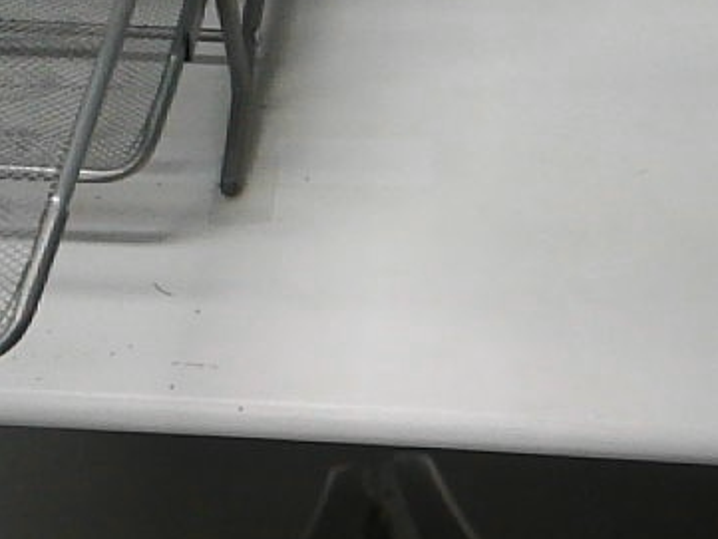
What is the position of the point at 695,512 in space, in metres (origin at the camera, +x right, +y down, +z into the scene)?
(0.360, 0.260, 1.049)

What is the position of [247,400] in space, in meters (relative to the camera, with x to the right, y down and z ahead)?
(-0.046, 0.055, 0.409)

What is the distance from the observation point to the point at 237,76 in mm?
479

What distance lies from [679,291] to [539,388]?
77 mm

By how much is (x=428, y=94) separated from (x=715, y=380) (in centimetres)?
19.7

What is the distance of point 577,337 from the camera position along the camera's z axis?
0.413 meters

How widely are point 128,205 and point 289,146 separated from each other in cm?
8.2

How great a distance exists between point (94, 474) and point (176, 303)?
2.509ft

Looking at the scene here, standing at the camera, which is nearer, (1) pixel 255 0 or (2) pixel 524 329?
(2) pixel 524 329

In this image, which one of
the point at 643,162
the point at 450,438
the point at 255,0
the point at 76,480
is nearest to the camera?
the point at 450,438

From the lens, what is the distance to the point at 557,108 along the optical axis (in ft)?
1.579

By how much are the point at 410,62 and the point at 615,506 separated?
660mm

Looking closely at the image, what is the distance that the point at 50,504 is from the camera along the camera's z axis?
1142mm

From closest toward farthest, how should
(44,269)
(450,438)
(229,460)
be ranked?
1. (44,269)
2. (450,438)
3. (229,460)

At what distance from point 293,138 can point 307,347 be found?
4.62 inches

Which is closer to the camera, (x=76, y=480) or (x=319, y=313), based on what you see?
(x=319, y=313)

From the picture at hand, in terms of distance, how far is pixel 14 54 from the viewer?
51.9 centimetres

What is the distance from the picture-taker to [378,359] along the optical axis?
414mm

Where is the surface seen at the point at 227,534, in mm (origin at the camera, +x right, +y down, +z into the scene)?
(-147, 296, 1101)

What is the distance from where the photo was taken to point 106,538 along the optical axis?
1115 millimetres

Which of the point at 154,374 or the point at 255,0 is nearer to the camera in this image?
the point at 154,374

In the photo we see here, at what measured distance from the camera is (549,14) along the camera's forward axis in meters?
0.516

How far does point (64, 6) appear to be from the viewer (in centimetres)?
53.2
